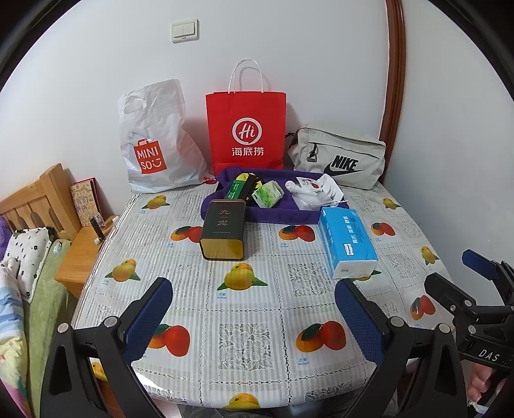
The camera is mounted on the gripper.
What's the distance from my viewpoint to the small green tissue packet (cm)? Roughly is fine. Answer in JSON. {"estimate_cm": 49}
To pick up the small green tissue packet, how wide is it across (cm)? Roughly is fine. Answer in JSON. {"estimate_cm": 6}
Please determine how far apart the purple cloth at (286,212) and the small green tissue packet at (270,192) are. (in cm) Roughly is fine. Answer in JSON. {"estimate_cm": 8}
How far into the scene is the white Miniso plastic bag at (163,159), counting from the camera (cm)? Roughly is fine. Answer in JSON. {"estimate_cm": 47}
